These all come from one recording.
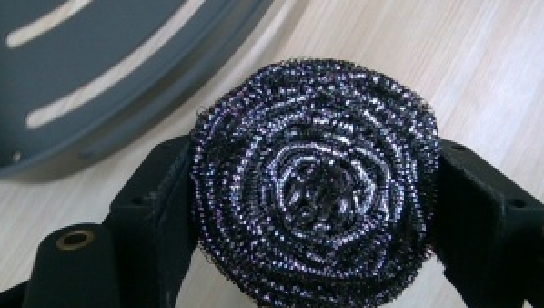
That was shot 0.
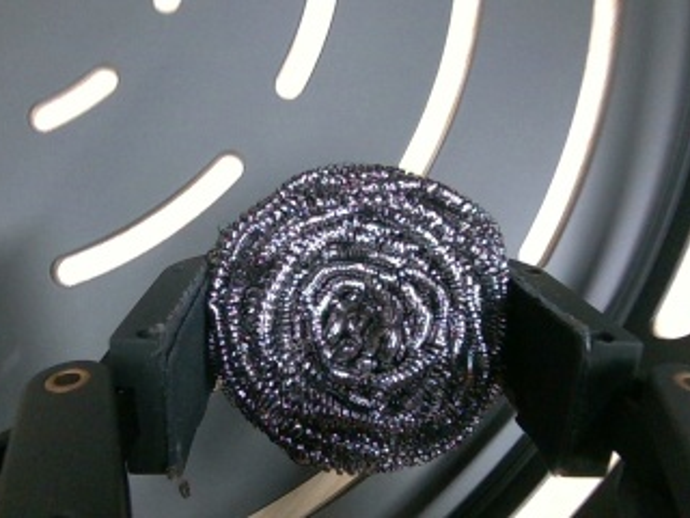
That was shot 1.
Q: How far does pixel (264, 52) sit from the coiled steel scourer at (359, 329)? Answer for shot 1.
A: Around 8.6 cm.
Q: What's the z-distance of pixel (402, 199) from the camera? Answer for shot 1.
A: Around 8.5 cm.
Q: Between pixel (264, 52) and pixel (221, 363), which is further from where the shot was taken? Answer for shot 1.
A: Pixel (264, 52).
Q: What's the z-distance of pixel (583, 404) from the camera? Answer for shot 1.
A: Around 7.3 cm.
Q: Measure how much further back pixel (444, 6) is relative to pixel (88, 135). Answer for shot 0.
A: Around 4.3 cm.
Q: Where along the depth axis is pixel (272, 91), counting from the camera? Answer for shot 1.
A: Around 12.7 cm.
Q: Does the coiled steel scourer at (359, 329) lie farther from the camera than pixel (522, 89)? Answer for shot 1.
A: Nope.
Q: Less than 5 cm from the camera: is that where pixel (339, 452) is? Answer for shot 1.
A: Nope.
